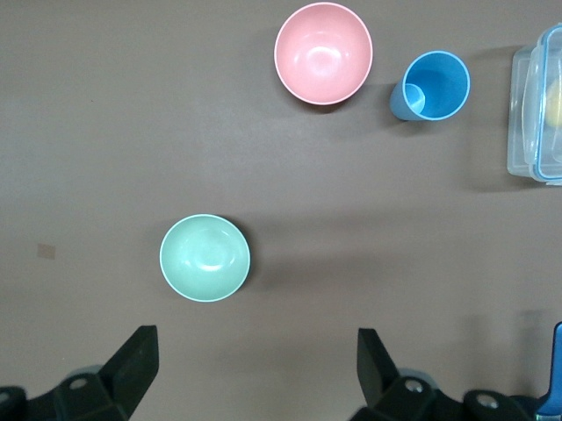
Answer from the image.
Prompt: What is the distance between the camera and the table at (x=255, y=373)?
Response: Looks like 59 cm.

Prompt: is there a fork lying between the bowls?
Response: No, no fork there.

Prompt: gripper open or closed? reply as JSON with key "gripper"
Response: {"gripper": "open"}

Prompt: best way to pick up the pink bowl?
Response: Pinch it by the rim with one finger inside and one outside, using light force.

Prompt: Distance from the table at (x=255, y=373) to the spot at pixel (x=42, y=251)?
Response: That's roughly 42 cm.

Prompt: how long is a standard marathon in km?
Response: A standard marathon is about 42.2 km long.

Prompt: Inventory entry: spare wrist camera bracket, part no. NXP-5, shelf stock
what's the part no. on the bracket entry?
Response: The part number is NXP-5.

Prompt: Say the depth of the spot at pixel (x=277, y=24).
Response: 51 cm from the camera.

